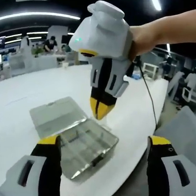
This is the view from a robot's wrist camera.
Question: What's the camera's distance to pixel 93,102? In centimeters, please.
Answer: about 18.9 cm

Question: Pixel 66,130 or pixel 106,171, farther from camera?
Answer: pixel 66,130

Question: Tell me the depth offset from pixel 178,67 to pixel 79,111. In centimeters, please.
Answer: about -266.5 cm

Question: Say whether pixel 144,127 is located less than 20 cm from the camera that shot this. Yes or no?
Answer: no

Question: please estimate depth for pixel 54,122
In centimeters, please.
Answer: about 25.8 cm

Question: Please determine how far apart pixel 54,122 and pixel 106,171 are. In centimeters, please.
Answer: about 20.5 cm

